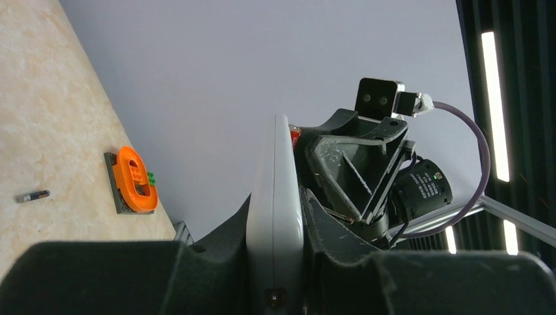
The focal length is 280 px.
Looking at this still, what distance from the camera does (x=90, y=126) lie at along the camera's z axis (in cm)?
55.4

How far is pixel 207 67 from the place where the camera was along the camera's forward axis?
2.410 ft

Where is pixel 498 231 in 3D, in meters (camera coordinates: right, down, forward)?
(1.961, 0.675, 2.543)

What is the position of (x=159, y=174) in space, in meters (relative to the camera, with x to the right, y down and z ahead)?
(-0.344, 0.048, 0.790)

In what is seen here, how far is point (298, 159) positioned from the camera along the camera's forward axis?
0.213 meters

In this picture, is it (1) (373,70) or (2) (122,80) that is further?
(1) (373,70)

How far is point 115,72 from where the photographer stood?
708mm

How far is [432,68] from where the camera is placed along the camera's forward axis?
32.06 inches

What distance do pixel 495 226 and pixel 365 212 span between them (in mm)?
3049

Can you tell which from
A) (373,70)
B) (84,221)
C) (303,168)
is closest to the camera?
(303,168)

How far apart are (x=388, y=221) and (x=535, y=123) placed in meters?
2.374

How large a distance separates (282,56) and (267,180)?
0.701m

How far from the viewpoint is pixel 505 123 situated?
85.22 inches

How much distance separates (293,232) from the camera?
0.284 ft

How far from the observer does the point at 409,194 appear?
0.993 ft

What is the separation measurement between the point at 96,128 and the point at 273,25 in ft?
1.578

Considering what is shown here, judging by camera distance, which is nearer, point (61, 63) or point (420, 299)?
point (420, 299)

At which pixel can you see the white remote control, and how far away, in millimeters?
(275, 164), 121 millimeters
